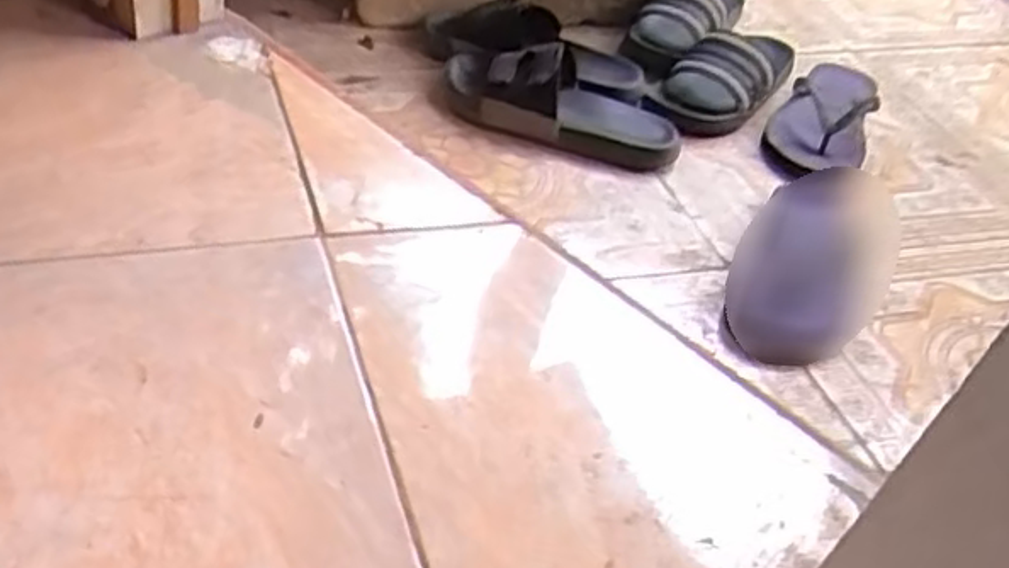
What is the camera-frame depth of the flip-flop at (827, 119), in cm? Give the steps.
Edge pixels: (772, 112), (876, 111)
True size parallel to the image plane ≈ 12.0 cm
Size in pixels = √((876 − 772)² + (112 − 111)²) = 104 px
Focal length ≈ 970 px
Depth = focal length × true size / size in pixels = 970 × 12.0 / 104 = 111.9 cm
